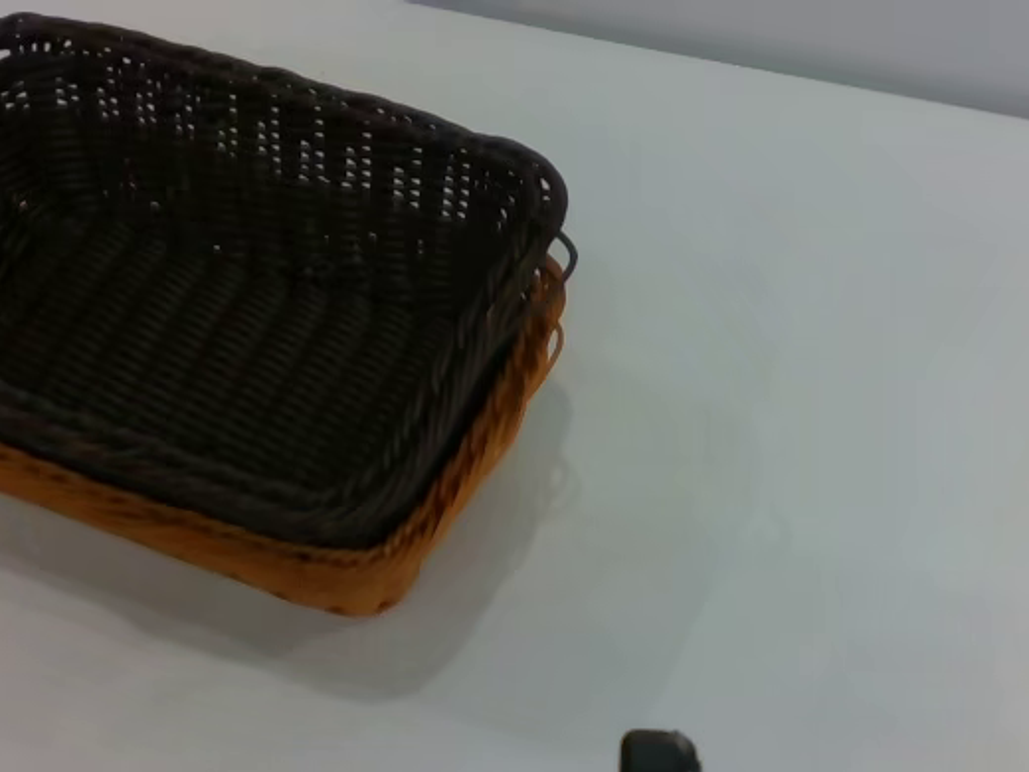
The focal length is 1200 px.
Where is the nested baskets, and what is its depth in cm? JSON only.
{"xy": [212, 299], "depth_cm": 63.0}
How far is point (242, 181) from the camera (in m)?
0.611
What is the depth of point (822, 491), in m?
0.578
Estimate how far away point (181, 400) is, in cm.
59.6
